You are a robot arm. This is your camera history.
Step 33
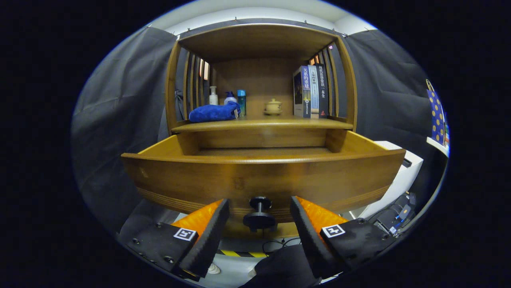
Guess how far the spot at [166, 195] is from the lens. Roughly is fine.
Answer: 17 centimetres
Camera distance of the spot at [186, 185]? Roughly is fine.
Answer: 16 centimetres
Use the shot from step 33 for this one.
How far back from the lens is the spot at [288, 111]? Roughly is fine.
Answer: 69 centimetres
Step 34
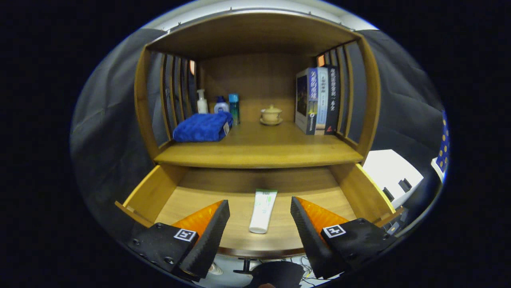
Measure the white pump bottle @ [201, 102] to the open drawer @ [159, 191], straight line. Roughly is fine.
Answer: 46 centimetres
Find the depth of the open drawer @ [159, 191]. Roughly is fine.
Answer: 27 centimetres
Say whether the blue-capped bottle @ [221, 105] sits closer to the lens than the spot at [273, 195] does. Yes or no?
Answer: no
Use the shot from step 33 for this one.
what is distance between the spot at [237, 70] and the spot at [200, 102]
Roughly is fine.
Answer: 31 centimetres
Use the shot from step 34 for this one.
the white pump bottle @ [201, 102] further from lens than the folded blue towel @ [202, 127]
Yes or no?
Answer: yes
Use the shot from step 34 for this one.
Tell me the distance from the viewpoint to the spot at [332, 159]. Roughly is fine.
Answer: 26 centimetres
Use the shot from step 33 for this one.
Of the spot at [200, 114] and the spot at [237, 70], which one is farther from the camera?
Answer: the spot at [237, 70]
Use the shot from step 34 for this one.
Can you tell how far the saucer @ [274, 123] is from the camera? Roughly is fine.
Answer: 52 centimetres
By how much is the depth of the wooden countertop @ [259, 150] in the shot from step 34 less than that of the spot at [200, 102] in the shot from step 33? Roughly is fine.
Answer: 21 centimetres
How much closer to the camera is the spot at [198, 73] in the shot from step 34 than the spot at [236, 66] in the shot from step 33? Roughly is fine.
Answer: 11 centimetres
